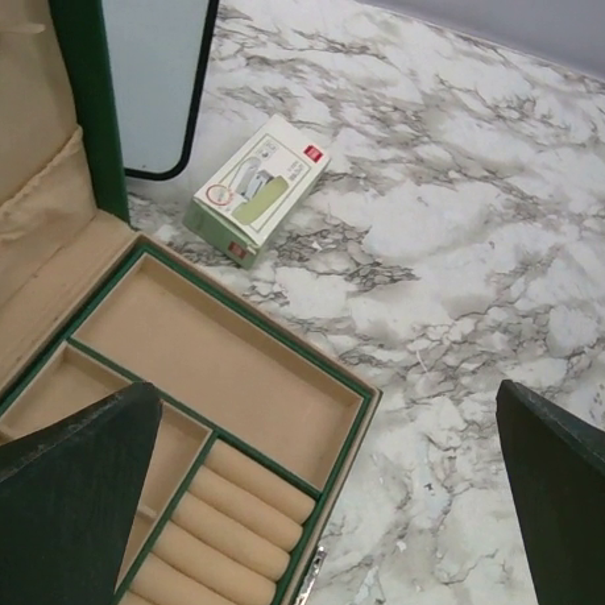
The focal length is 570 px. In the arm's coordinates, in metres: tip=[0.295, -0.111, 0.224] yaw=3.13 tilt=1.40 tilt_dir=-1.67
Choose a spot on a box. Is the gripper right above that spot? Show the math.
Box: pixel (244, 201)
Where the gripper would land: (188, 504)
Gap right in the image ≈ 0.015 m
Gap up in the image ≈ 0.199 m
Image right, in the arm's axes = (cos(yaw), sin(yaw)) = (cos(3.13), sin(3.13)) = (-1.000, 0.012)
Image up, in the arm's axes = (-sin(yaw), cos(yaw)) = (-0.012, -1.000)
Move = gap right × image right + gap up × image up = 0.015 × (-1.000, 0.012) + 0.199 × (-0.012, -1.000) = (-0.017, -0.199) m
Target = tip + move = (0.295, -0.111) + (-0.017, -0.199) = (0.278, -0.310) m
Distance to move = √((-0.017)² + (-0.199)²) = 0.200 m
Lined up (within 0.02 m)? 0.200 ≥ 0.02, so no
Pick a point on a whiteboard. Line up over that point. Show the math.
Whiteboard: pixel (160, 29)
Where the gripper would land: (188, 504)
Gap right in the image ≈ -0.061 m
Gap up in the image ≈ 0.247 m
Image right, in the arm's axes = (cos(yaw), sin(yaw)) = (cos(3.13), sin(3.13)) = (-1.000, 0.012)
Image up, in the arm's axes = (-sin(yaw), cos(yaw)) = (-0.012, -1.000)
Move = gap right × image right + gap up × image up = -0.061 × (-1.000, 0.012) + 0.247 × (-0.012, -1.000) = (0.058, -0.248) m
Target = tip + move = (0.295, -0.111) + (0.058, -0.248) = (0.353, -0.359) m
Distance to move = √(0.058² + (-0.248)²) = 0.255 m
Lined up to begin with (within 0.02 m)? 0.255 ≥ 0.02, so no
